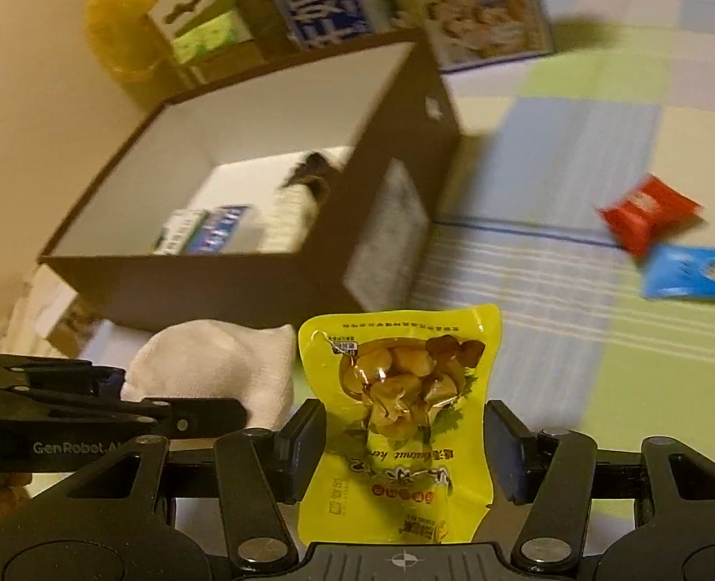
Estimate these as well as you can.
depth gap the red packet at (648,214) vs the spot at (170,430)	85 mm
the yellow snack pouch at (398,384) camera distance	153 mm
the spot at (565,257) distance from viewpoint	305 mm
the spot at (279,237) depth beyond the box at (198,275)	85 mm
depth to the spot at (497,388)	271 mm
